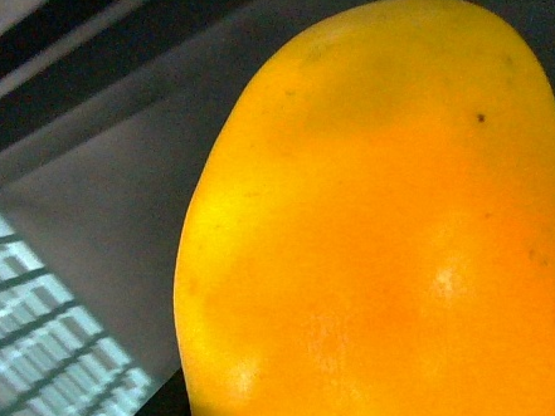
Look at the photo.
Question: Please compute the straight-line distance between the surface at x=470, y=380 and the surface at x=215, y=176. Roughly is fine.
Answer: 4cm.

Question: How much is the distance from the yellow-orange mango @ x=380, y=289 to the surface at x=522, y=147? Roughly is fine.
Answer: 3cm.

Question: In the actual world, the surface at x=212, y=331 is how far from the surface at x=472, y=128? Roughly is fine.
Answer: 4cm.

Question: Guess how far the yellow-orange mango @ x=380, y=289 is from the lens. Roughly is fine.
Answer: 6cm.

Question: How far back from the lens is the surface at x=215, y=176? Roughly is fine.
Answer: 7cm.

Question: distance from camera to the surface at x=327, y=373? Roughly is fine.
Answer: 6cm.

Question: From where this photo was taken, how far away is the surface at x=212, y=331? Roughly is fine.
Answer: 7cm.

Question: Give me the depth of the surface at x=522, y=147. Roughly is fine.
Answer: 7cm.

